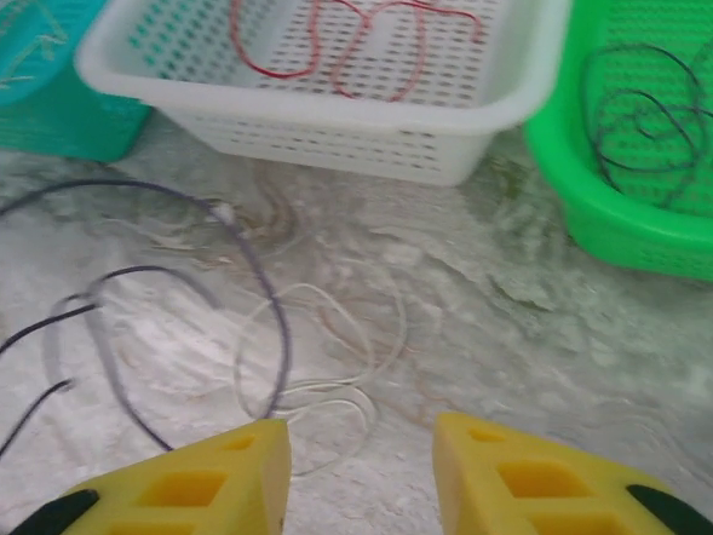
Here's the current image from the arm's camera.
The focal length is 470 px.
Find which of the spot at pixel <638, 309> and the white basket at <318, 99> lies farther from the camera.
The spot at pixel <638, 309>.
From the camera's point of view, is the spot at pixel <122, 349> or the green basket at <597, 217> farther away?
The spot at pixel <122, 349>.
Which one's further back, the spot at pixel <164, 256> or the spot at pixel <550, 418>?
The spot at pixel <164, 256>.
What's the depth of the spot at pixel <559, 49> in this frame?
21 cm.
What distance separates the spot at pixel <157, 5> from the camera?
30 cm.
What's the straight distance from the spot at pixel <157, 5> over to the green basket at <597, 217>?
30 cm.
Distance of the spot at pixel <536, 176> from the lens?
30 cm.
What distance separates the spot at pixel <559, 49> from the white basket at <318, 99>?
11 cm.
